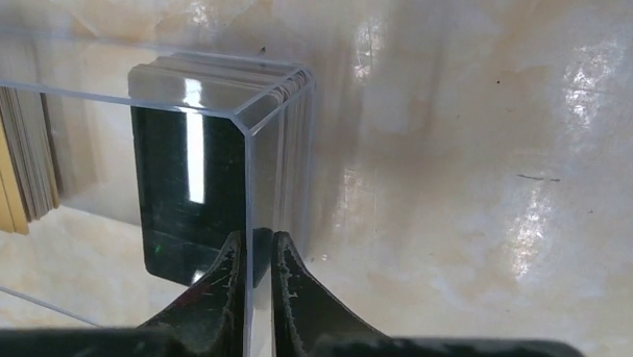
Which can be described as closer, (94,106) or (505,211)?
(505,211)

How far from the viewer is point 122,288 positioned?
0.245 m

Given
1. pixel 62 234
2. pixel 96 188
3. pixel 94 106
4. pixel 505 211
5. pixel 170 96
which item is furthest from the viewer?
pixel 62 234

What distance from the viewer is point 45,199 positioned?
0.210m

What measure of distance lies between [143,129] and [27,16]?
0.289 feet

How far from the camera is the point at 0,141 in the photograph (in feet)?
0.590

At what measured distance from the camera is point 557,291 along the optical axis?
6.74 inches

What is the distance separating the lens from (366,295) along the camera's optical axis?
0.197 meters

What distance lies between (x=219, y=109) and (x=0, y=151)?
119 millimetres

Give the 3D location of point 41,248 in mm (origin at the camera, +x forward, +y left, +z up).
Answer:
(253, 164, -42)

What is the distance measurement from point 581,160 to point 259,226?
105 millimetres

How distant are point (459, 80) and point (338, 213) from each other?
0.068 meters

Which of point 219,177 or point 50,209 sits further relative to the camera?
point 50,209

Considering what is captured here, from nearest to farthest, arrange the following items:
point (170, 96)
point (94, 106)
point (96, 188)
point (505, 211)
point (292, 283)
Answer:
point (292, 283) → point (170, 96) → point (505, 211) → point (94, 106) → point (96, 188)

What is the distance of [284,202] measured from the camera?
0.564 feet

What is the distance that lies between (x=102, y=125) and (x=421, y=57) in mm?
142

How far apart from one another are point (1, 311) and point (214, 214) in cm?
24.2

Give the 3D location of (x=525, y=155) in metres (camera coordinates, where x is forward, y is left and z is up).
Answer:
(0.154, -0.068, 0.008)

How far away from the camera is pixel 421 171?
166 millimetres

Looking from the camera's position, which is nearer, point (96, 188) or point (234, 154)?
point (234, 154)

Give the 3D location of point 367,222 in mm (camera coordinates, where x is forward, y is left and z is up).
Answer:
(181, -20, -17)

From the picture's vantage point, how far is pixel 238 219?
0.162 m

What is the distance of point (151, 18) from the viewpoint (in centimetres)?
17.0
